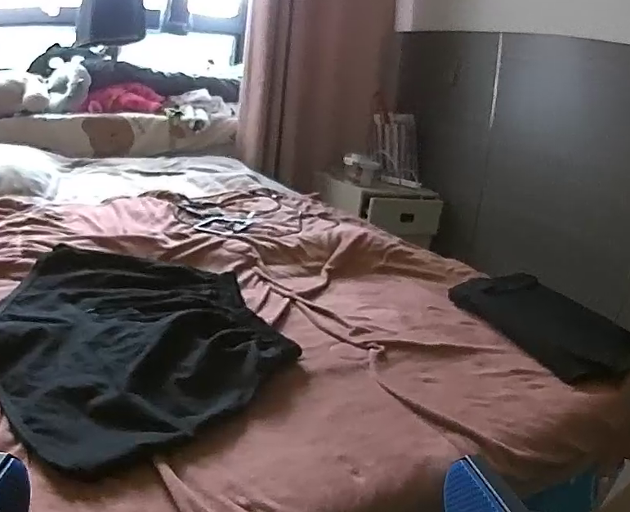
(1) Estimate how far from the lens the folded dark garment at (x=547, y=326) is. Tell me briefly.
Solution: Estimated at 70.5 centimeters.
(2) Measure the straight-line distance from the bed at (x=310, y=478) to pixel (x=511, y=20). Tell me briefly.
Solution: approx 187.0 centimeters
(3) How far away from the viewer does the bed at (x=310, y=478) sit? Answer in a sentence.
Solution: The camera is 37.2 centimeters from the bed at (x=310, y=478).
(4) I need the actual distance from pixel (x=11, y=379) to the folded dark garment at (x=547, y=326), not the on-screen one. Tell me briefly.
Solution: roughly 71.7 centimeters
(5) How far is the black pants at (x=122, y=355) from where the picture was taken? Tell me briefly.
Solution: Roughly 47.2 centimeters from the viewpoint.
